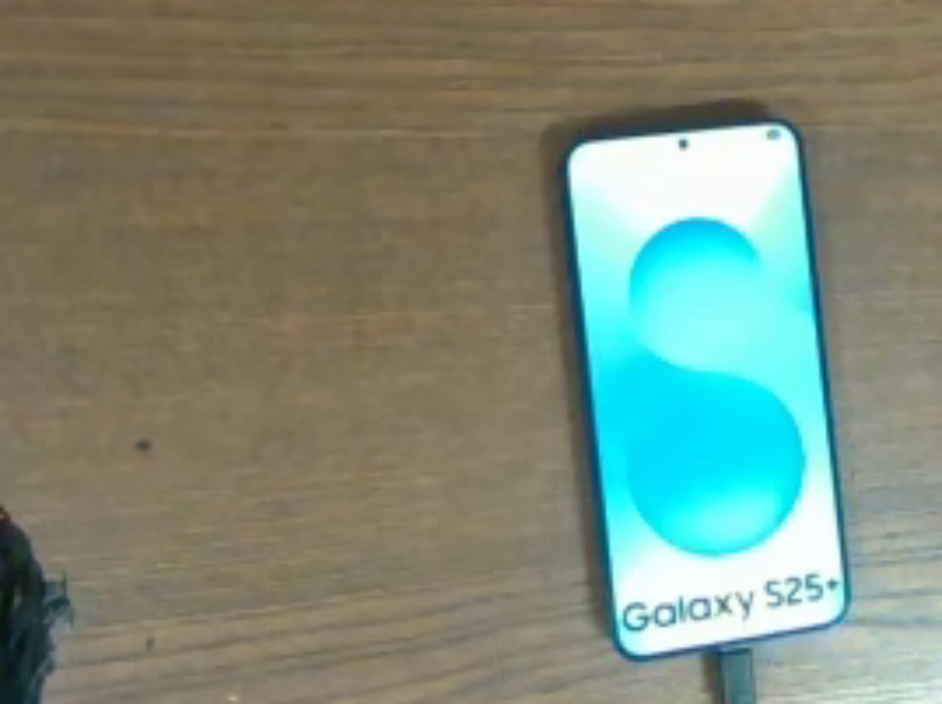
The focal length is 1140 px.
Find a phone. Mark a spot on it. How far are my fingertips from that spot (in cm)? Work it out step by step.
Where the fingertips would meet: pixel (596, 595), depth ≈ 9.5 cm
Phone: pixel (688, 201), depth ≈ 34.7 cm
Ahead = object depth − fingertip depth = 34.7 − 9.5 = 25.2 cm
Right of the fingertips ≈ 2.5 cm
Down from the fingertips ≈ -3.1 cm
Total distance = √(ahead² + right² + down²) = √(25.2² + 2.5² + (-3.1)²) = 25.5 cm
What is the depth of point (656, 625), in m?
0.343
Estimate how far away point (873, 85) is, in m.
0.370
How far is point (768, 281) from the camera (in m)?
0.351
